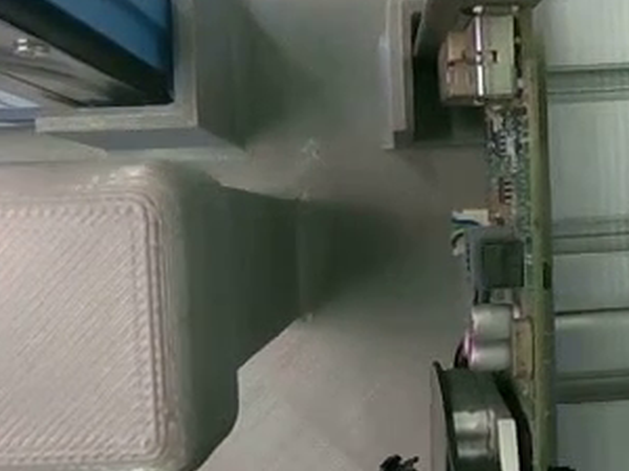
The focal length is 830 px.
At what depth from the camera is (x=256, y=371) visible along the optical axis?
0.710ft

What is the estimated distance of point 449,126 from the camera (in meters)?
0.191

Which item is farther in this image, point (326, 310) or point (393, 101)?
point (326, 310)

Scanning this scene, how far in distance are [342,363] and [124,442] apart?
0.144 metres

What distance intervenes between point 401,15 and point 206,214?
106 millimetres

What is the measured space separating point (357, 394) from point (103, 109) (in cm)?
9.3

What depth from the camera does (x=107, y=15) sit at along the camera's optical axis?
0.481ft

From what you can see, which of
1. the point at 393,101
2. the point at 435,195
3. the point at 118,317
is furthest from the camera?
the point at 435,195

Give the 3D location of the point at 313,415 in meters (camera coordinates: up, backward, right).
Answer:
(-0.046, -0.214, 0.000)

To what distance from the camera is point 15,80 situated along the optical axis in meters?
0.154

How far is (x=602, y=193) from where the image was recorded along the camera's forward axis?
0.684 feet

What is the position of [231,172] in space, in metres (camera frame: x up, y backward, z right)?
(0.016, -0.216, -0.020)

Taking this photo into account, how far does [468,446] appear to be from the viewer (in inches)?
5.35

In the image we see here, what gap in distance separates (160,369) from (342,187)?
0.144 meters

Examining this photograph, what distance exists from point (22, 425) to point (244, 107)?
147 millimetres

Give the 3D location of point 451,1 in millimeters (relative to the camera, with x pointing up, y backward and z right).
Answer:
(35, -123, 21)

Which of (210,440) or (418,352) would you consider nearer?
(210,440)

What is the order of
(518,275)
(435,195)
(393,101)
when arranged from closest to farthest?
(518,275), (393,101), (435,195)

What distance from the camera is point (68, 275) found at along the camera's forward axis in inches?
2.85

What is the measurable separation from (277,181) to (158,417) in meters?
0.145

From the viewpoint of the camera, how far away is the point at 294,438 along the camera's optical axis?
215 mm

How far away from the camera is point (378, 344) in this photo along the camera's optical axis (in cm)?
21.2
